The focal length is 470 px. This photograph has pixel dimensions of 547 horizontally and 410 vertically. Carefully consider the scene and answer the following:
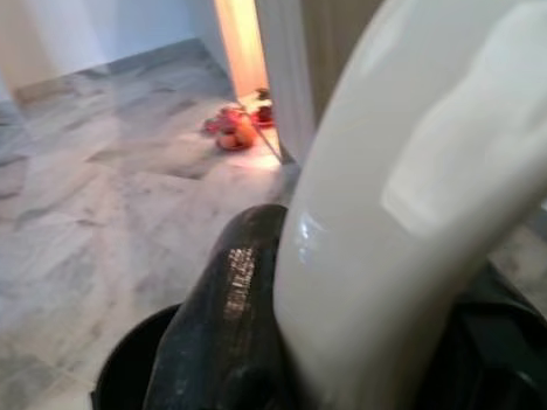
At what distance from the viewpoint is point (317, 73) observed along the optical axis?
3.501 feet

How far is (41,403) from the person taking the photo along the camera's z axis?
97.1 centimetres

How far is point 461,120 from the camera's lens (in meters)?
0.06

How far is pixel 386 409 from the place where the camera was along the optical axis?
0.07 meters

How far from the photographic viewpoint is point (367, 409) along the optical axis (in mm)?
65

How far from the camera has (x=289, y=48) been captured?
1.15m

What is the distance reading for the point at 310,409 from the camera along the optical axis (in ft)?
0.20

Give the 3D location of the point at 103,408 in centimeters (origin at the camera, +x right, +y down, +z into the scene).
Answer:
(-24.5, 29.3, 66.1)

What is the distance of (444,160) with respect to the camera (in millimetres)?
64

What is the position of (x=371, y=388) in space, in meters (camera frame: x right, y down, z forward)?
(0.013, 0.025, 0.062)

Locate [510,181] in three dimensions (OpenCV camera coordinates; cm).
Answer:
(3.1, -0.3, 6.2)

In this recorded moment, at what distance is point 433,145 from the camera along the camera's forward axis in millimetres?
65
